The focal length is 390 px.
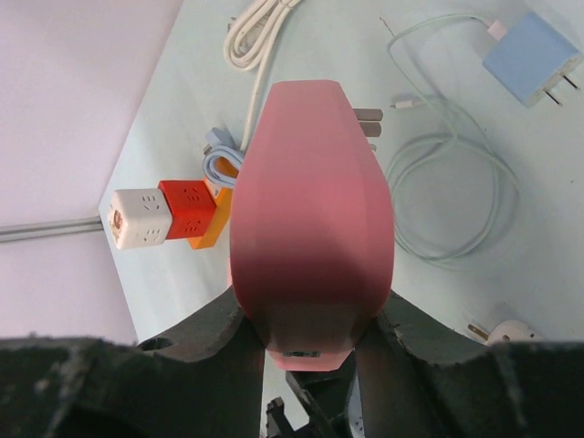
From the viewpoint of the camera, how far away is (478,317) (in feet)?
1.032

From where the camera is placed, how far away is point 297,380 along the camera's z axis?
33.4 cm

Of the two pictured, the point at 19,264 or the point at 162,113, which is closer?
the point at 162,113

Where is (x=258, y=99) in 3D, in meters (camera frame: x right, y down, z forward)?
(-0.041, -0.150, 0.495)

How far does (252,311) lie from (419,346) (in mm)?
39

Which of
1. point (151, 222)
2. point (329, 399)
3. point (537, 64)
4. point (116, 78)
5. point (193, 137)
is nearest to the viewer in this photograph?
point (537, 64)

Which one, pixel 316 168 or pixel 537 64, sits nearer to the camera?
pixel 316 168

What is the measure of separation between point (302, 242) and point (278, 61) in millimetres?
423

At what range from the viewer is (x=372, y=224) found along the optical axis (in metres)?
0.082

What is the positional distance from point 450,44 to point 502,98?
6.3 centimetres

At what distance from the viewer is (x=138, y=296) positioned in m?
0.887

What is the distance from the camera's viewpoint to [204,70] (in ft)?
1.891

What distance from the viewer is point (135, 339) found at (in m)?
0.994

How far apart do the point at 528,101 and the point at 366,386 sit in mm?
240

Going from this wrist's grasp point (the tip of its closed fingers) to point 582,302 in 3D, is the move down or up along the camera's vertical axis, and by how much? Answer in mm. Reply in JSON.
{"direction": "down", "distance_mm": 40}

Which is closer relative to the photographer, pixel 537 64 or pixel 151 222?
pixel 537 64

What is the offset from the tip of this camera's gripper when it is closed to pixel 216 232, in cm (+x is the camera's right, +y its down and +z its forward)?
(-11.8, 0.2, 43.7)

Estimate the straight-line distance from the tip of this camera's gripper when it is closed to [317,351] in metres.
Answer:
0.036

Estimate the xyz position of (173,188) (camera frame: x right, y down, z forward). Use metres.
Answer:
(-0.153, -0.040, 0.518)

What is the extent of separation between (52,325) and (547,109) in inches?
40.35

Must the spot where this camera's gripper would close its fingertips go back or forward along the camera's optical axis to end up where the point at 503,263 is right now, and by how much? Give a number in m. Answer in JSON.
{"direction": "forward", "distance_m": 0.146}

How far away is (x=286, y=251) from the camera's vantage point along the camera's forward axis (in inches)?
3.21

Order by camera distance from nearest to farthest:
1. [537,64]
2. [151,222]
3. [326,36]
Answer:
[537,64]
[326,36]
[151,222]

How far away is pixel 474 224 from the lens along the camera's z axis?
30.8 cm

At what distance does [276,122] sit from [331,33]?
1.094ft

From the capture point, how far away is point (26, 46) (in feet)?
1.887

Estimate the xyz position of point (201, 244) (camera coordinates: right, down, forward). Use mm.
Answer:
(-133, 37, 585)
